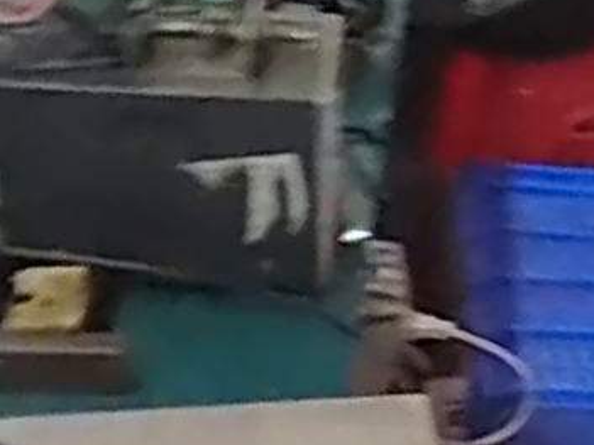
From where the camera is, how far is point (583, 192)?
139.9 cm

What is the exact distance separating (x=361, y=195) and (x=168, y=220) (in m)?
0.143

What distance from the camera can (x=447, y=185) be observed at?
1.362 m

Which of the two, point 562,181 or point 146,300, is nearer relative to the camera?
point 146,300

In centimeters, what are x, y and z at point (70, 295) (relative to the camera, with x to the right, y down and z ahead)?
(-12.4, 4.0, 72.1)

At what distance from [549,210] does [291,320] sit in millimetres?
686

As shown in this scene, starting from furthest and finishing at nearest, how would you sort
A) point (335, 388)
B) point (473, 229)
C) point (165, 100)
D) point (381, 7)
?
point (473, 229)
point (381, 7)
point (335, 388)
point (165, 100)

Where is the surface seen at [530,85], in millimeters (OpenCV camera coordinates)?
(310, -182, 1698)

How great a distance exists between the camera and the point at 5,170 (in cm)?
73.5

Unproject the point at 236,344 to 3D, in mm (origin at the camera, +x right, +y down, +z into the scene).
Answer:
(-35, 70, 751)

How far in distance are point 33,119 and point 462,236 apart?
70.9 centimetres

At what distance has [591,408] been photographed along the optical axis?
44.76 inches

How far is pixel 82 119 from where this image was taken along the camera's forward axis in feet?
2.311

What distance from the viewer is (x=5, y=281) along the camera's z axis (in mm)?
761

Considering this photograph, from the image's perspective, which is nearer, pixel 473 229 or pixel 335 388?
pixel 335 388

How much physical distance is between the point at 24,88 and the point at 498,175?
78.8 cm

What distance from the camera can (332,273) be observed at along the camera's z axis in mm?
795

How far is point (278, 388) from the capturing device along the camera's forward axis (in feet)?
2.504

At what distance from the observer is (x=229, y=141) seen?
0.701 m

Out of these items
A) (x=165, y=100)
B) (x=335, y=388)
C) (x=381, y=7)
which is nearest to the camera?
(x=165, y=100)

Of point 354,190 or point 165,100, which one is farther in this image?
point 354,190

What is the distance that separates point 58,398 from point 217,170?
14.9 centimetres

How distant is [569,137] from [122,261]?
4.201 feet
